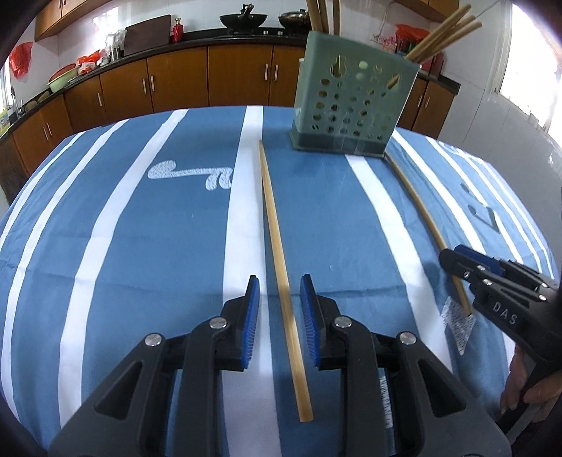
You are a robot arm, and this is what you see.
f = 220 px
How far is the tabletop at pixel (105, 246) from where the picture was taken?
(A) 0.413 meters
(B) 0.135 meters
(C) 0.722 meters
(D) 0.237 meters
B

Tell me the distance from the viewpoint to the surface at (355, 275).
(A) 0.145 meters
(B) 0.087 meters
A

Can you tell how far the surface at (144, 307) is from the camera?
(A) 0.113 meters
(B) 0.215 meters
A

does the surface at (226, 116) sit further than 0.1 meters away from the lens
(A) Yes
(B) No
A

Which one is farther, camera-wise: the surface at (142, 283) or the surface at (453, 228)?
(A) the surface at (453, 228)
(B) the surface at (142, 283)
A

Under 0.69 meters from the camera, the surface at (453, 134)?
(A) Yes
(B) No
B

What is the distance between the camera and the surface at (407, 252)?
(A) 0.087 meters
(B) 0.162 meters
B

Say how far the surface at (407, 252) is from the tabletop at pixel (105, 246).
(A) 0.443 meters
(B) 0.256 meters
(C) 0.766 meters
B

